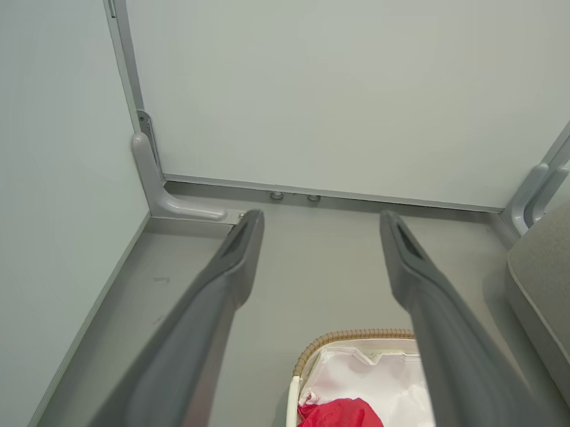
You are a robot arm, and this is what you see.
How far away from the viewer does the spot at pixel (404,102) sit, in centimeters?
It's about 58.3 centimeters away.

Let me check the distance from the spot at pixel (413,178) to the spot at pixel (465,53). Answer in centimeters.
About 30.2 centimeters.

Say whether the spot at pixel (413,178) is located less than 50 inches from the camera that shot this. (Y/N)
Y.

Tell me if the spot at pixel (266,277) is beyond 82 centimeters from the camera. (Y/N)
N.

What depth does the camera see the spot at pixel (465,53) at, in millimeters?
512 millimeters or so.

